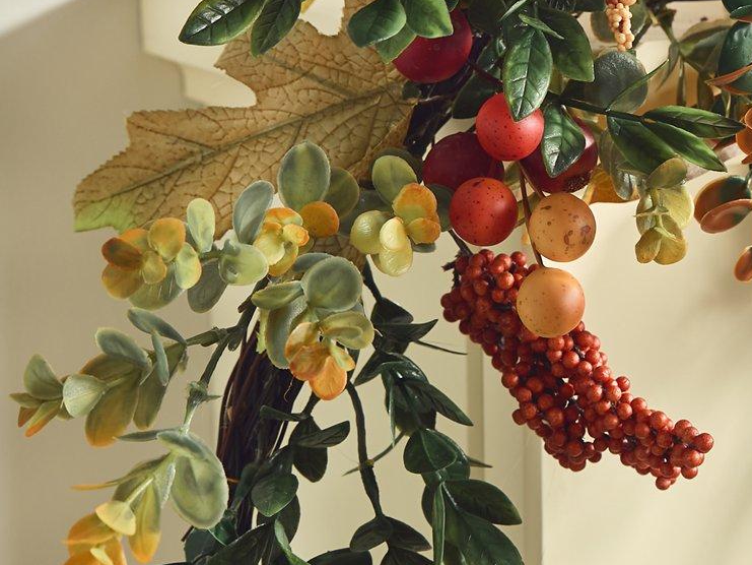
Estimate the camera's range to the dried tan oak leaf at pixel (249, 132). Answer in cm. 90.5
Tell me the distance from the viewpoint to the red berry cluster at pixel (565, 381). Answer in cm. 88.2
I'm wondering how far the dried tan oak leaf at pixel (249, 132) is from the red berry cluster at pixel (565, 381). Answer in cm. 13.7
quick q: the point at (350, 149) under 40 cm from the cam? Reply YES or NO. NO
I need to know: is the point at (333, 508) over 80 cm from the camera? Reply YES or NO. YES
